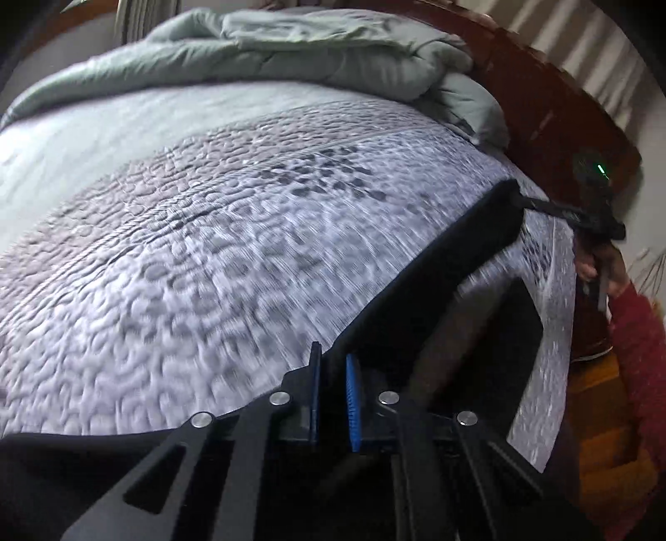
Q1. please estimate depth for the spot at (232,307)
Options: 5.1 inches | 8.2 inches
A1. 8.2 inches

Q2. Does the spot at (431,404) fall at a range of less than 15 inches from the camera?
Options: Yes | No
A2. Yes

Q3. How far does the spot at (144,325) lie from the point of view of this shot?
Options: 11.1 inches | 7.0 inches
A3. 7.0 inches

Q4. what depth is the spot at (297,447) at
Options: 1.3 inches | 2.4 inches | 0.7 inches | 4.6 inches
A4. 2.4 inches

Q5. Out of the spot at (511,374) and the spot at (144,229), which is closer in?
Options: the spot at (144,229) | the spot at (511,374)
A5. the spot at (144,229)

Q6. Camera distance of the spot at (185,151)?
Options: 17.6 inches | 12.2 inches
A6. 12.2 inches

